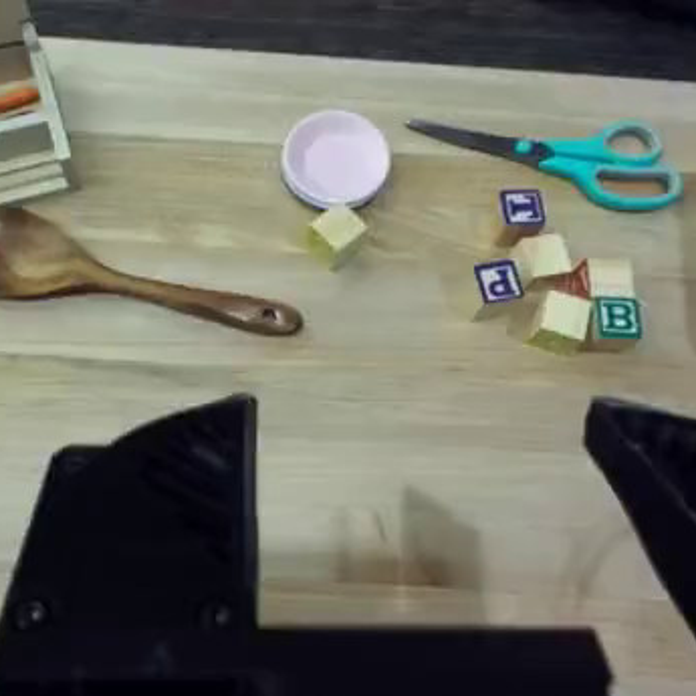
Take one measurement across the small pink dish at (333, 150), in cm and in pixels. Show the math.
Actual size ~ 8.0 cm
Edges: (283, 158), (390, 158)
Size in pixels = 390 - 283 = 107 px
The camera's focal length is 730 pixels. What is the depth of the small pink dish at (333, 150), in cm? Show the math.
Depth = focal length * actual size / size in pixels = 730 * 8.0 / 107 = 54.6 cm
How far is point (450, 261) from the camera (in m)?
0.542
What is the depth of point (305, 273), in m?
0.535
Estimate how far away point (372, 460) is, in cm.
49.0
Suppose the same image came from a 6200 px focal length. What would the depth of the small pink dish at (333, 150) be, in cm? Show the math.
Depth = focal length * actual size / size in pixels = 6200 * 8.0 / 107 = 463.6 cm
